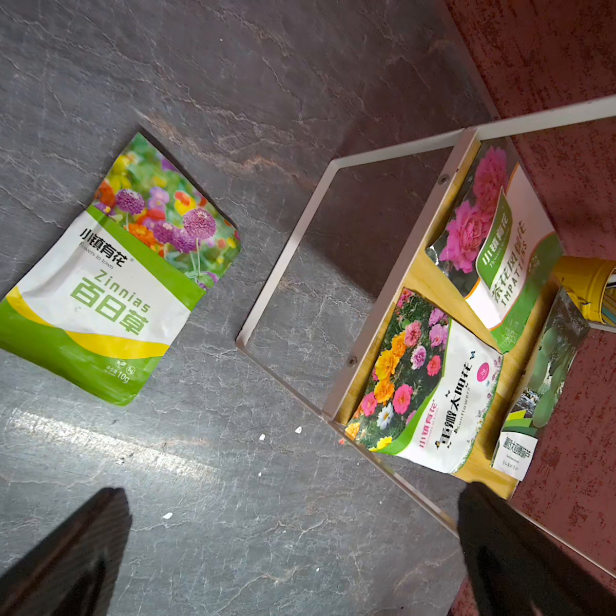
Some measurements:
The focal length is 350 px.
- I need the distance from the fingertips to the sunflower bag located at x=92, y=315. Measure in centimeters. Tell me briefly.
- About 23.9 centimeters straight-line.
